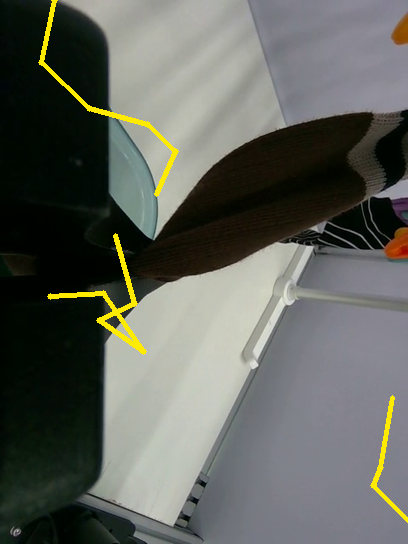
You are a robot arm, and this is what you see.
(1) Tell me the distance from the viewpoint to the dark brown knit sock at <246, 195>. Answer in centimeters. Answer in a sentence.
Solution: The scene depth at the dark brown knit sock at <246, 195> is 10.5 cm.
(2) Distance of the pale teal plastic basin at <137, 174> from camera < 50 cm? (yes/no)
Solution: yes
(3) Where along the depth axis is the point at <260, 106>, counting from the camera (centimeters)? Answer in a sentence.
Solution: The camera is separated from the point at <260, 106> by 59.8 cm.
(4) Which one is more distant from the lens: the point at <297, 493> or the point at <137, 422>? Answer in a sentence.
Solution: Of the point at <297, 493> and the point at <137, 422>, the one farther from the camera is the point at <297, 493>.
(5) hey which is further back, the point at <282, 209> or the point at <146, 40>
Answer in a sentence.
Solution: When the point at <282, 209> and the point at <146, 40> are compared by camera distance, the farther is the point at <146, 40>.
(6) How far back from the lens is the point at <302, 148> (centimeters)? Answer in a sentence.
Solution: The distance between the lens and the point at <302, 148> is 9.8 cm.
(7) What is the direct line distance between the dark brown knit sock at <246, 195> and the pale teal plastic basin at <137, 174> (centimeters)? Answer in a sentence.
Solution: Going straight from the dark brown knit sock at <246, 195> to the pale teal plastic basin at <137, 174> covers 22.4 cm.
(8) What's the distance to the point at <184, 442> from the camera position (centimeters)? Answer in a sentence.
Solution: Measured from the camera, the point at <184, 442> is 53.7 cm away.
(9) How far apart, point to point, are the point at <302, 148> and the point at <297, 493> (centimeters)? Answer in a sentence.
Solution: The distance separating the point at <302, 148> and the point at <297, 493> is roughly 66.6 cm.
